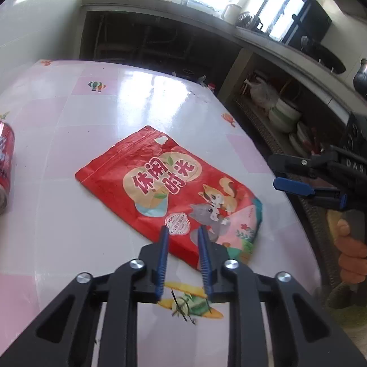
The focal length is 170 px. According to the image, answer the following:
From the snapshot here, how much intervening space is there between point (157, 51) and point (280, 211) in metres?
1.41

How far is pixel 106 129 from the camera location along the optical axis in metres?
0.23

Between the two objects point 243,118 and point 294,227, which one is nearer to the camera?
point 294,227

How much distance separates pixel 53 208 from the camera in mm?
137

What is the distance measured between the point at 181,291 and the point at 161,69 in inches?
57.85

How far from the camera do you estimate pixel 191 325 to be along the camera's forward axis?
4.62 inches

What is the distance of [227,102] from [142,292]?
1.15 metres

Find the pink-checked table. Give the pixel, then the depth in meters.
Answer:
(73, 119), 0.215 meters

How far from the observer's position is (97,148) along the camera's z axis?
20.1 cm

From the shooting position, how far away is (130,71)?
382mm

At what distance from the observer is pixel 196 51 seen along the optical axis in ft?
3.57

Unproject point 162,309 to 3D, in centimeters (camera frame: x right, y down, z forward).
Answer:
(-1.8, 10.9, 12.0)

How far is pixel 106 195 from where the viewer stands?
167 mm

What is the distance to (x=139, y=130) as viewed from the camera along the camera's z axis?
24.5 centimetres

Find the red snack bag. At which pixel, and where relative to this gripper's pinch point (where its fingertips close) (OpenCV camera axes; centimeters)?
(169, 195), offset (-1.3, -2.7, 6.0)

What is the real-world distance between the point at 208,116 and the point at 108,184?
26.2cm

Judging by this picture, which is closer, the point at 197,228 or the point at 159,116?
the point at 197,228

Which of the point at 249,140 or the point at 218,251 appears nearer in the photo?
the point at 218,251

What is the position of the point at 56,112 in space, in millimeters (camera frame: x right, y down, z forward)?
(-207, -120, 211)
